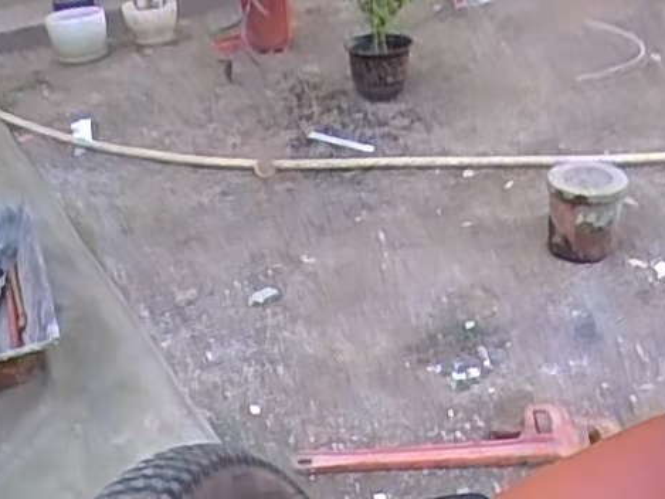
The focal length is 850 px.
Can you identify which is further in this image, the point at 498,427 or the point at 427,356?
the point at 427,356

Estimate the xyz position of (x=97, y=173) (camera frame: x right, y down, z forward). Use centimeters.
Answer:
(-47.5, -15.3, 171.1)

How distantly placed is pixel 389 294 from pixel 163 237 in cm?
44.4

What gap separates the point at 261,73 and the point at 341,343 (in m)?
0.781

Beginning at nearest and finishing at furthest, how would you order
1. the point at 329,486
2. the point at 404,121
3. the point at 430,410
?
the point at 329,486 → the point at 430,410 → the point at 404,121

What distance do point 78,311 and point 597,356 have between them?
782mm

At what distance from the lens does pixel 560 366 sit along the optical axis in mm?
1175

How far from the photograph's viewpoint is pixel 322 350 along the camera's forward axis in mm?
1221

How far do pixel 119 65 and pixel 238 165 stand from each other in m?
0.608

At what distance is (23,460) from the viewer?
3.544 ft

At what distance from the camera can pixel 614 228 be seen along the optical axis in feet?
4.341

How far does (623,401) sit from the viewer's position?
1099mm

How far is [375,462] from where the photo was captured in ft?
3.414

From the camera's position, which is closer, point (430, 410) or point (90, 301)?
point (430, 410)

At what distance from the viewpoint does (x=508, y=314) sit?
1.273m

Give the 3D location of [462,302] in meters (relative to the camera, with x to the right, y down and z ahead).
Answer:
(0.199, 0.081, 1.301)

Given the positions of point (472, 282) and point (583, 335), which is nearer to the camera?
point (583, 335)

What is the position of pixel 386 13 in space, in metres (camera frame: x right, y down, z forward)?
(0.110, -0.482, 1.742)

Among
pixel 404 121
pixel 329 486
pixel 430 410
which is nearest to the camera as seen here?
pixel 329 486

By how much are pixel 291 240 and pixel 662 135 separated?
0.765 meters

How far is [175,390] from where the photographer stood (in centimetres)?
119.5

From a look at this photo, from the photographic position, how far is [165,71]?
1.887 m

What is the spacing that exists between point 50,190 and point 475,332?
3.107ft
